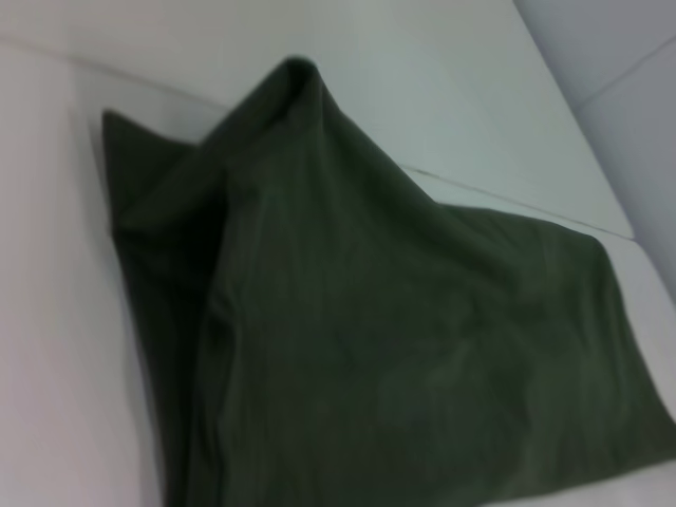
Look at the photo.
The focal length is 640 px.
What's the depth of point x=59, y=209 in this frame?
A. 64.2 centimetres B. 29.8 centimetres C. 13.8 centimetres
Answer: B
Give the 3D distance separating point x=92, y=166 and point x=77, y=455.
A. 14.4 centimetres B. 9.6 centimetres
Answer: A
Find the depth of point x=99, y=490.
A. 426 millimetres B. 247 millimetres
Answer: B
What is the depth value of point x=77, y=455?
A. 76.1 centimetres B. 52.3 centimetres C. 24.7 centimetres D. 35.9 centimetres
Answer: C
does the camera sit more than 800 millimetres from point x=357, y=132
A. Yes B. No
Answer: B
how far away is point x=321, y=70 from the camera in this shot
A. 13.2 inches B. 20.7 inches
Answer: B
